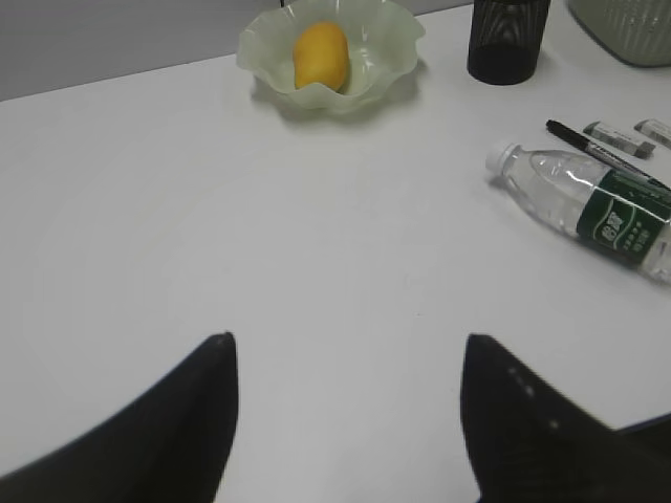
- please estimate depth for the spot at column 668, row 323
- 38.4 cm
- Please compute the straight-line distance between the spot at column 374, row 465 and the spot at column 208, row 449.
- 26.3 cm
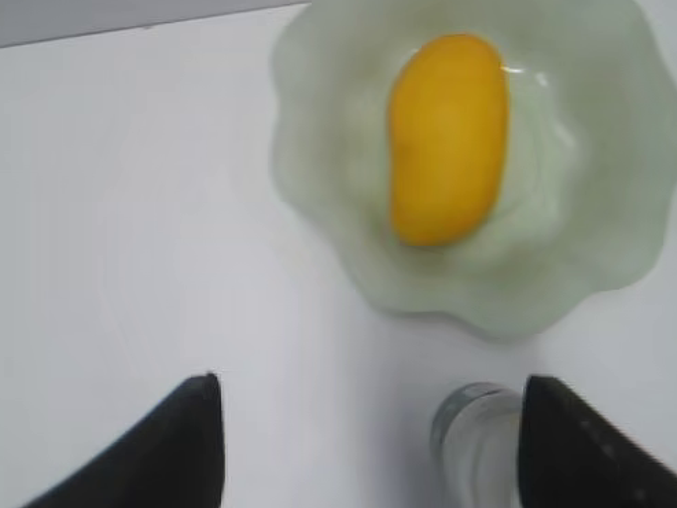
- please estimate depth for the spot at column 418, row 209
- 34.1 cm
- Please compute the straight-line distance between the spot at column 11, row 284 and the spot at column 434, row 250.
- 24.1 cm
